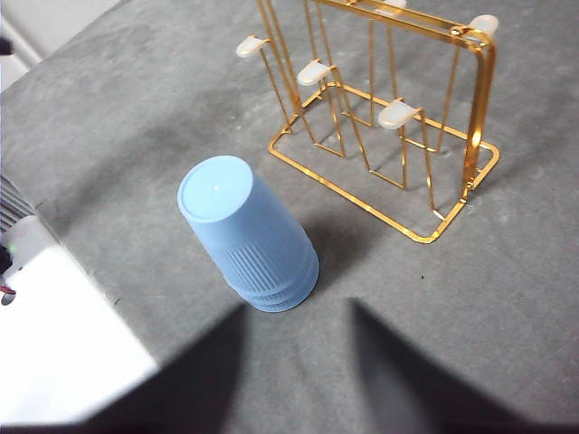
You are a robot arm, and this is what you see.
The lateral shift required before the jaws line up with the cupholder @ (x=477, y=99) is 12.8 centimetres right.
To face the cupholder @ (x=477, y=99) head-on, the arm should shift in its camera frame up.
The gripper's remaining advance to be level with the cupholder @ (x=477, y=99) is 19.8 centimetres.
